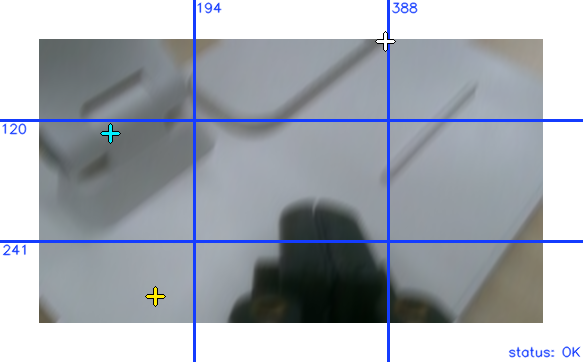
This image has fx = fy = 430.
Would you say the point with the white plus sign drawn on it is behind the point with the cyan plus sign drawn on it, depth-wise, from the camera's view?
yes
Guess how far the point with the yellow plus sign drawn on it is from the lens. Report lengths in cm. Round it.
11
